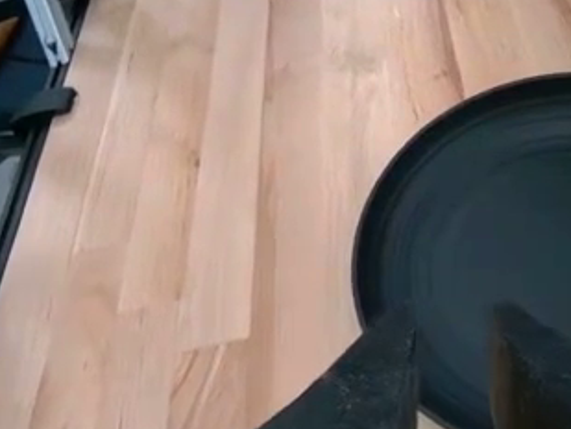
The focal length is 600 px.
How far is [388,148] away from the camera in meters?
0.36

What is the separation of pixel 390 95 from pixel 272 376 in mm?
190

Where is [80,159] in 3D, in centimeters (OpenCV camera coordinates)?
(-15.1, -4.1, 48.9)

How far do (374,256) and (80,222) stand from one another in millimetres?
237

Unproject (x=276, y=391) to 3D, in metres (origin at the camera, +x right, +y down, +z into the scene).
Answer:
(-0.004, 0.089, 0.308)

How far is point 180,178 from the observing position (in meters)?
0.43

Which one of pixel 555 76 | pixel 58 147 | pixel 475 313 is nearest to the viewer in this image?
pixel 475 313

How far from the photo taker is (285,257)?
1.151ft

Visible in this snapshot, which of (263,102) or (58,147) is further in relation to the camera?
(58,147)

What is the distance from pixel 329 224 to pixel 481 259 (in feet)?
0.32

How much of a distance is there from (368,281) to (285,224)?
8.8 centimetres

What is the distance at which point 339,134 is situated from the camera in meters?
0.39

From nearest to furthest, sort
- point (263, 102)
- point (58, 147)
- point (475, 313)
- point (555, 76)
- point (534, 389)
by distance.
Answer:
point (534, 389) < point (475, 313) < point (555, 76) < point (263, 102) < point (58, 147)

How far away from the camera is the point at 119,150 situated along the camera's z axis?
0.47 meters

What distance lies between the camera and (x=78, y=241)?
17.28 inches

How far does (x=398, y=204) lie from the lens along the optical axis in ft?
1.03

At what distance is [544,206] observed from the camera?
0.937ft

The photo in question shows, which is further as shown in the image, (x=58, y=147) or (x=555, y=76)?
(x=58, y=147)

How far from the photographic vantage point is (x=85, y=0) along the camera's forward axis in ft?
2.08

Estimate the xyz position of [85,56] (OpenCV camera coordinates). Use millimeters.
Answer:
(-172, -140, 572)

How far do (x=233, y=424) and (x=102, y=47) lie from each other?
0.39 metres

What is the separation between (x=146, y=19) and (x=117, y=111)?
111 mm

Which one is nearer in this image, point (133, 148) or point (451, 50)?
point (451, 50)
